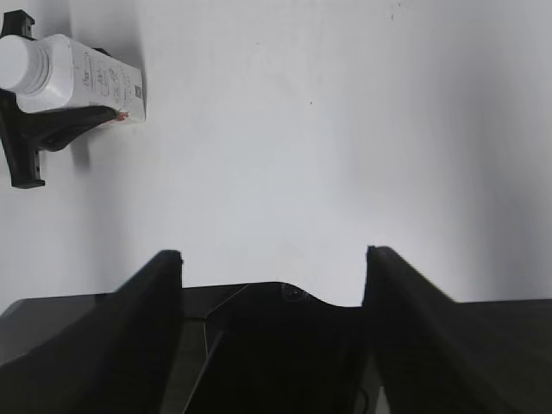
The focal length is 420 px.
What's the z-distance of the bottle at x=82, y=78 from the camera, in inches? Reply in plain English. In this image, the depth of the bottle at x=82, y=78 is roughly 14.0 in.
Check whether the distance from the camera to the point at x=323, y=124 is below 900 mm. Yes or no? yes
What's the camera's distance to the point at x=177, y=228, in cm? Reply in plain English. From the lens, the point at x=177, y=228 is about 42.0 cm away.
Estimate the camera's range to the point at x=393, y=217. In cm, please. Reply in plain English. Seen from the camera, the point at x=393, y=217 lies at a depth of 34.9 cm.
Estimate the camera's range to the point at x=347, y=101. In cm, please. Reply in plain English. The estimated depth of the point at x=347, y=101 from the camera is 36.6 cm.
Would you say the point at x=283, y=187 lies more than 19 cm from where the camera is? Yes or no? yes
